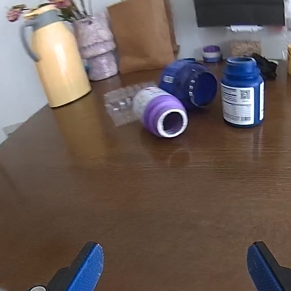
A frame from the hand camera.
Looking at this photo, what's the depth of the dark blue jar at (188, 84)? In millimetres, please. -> 350 millimetres.
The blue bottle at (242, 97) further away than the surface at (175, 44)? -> No.
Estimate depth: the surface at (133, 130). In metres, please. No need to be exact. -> 0.39 metres.
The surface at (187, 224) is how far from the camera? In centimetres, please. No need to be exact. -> 20 centimetres.
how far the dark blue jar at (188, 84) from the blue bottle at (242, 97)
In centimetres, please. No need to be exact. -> 9 centimetres.
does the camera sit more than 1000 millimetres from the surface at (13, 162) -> No.
